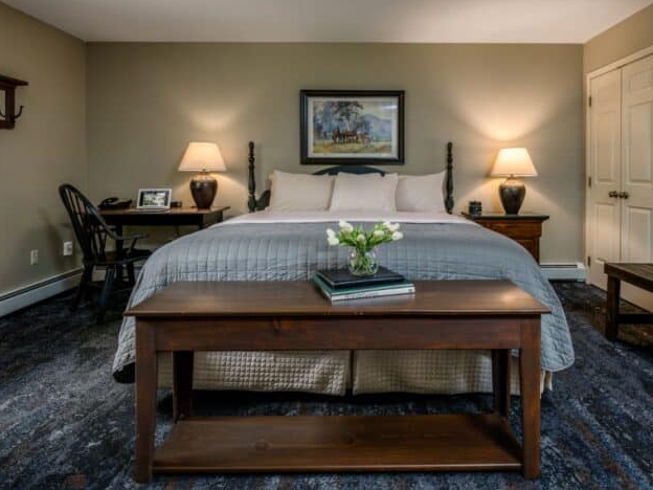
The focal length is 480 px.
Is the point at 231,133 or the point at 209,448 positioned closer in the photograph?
the point at 209,448

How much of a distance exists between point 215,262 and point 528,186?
3.49m

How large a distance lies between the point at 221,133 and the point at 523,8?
2793 mm

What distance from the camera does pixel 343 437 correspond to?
5.70ft

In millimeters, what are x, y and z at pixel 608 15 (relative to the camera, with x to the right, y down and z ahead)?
(2205, -1796, 3697)

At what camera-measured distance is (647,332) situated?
3000 millimetres

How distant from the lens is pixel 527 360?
58.6 inches

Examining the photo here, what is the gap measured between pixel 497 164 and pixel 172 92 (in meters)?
3.10

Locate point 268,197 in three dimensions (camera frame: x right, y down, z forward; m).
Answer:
(-0.54, -0.45, 4.58)

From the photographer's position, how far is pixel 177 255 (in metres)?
2.21

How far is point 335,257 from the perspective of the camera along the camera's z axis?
7.18ft

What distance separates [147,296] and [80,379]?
2.32ft

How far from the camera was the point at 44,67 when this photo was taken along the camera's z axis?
4.10m

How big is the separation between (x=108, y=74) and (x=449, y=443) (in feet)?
14.8

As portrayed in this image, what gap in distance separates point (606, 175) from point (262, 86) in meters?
3.19

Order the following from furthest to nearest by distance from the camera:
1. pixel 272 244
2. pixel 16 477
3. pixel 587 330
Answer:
pixel 587 330
pixel 272 244
pixel 16 477

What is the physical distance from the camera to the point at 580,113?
14.7ft

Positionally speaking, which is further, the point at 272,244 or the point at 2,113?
the point at 2,113

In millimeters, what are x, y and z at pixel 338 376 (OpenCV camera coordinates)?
(53, 568, 2101)

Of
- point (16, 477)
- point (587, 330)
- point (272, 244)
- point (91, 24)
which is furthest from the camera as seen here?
point (91, 24)

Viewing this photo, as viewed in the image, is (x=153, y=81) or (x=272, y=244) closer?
(x=272, y=244)

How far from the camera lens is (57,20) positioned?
4.03 metres

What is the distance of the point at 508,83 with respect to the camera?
4.51 metres
